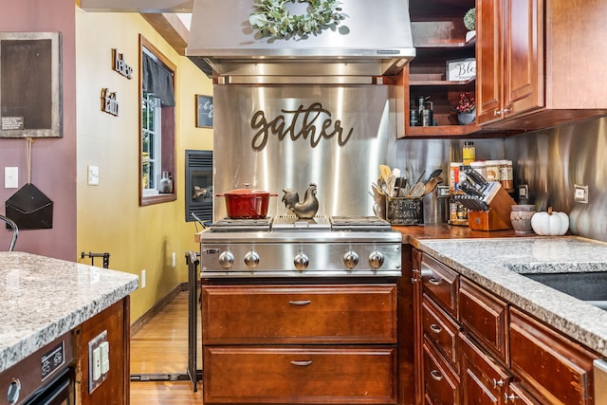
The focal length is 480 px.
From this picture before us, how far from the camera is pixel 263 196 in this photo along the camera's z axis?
8.13ft

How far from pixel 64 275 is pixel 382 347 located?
147 centimetres

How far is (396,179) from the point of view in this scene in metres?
2.66

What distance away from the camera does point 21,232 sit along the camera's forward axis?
2566 millimetres

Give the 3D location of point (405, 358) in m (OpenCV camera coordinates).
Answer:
(0.47, 0.73, 2.21)

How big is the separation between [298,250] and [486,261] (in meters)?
0.90

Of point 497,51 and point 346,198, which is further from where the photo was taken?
point 346,198

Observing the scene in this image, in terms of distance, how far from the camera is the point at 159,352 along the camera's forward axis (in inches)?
121

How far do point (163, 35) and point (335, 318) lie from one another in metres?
3.06

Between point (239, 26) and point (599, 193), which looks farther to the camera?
point (239, 26)

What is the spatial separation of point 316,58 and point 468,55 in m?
0.90

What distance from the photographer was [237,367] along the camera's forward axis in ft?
7.17

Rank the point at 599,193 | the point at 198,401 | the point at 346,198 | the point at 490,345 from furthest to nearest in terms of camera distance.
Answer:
the point at 346,198 → the point at 198,401 → the point at 599,193 → the point at 490,345

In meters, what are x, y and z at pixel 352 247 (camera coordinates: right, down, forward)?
(0.22, 0.20, 2.18)

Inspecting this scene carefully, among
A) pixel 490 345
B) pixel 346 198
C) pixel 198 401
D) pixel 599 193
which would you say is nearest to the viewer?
pixel 490 345

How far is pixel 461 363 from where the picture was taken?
154cm

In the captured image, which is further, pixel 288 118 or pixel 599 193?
pixel 288 118

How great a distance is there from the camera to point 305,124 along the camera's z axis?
111 inches

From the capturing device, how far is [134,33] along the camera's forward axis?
11.4 ft

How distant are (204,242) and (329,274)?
589 millimetres

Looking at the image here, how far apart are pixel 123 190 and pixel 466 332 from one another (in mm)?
2547

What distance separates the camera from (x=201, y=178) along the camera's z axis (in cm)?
474

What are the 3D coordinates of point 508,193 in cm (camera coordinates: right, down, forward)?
(108, -4, 250)
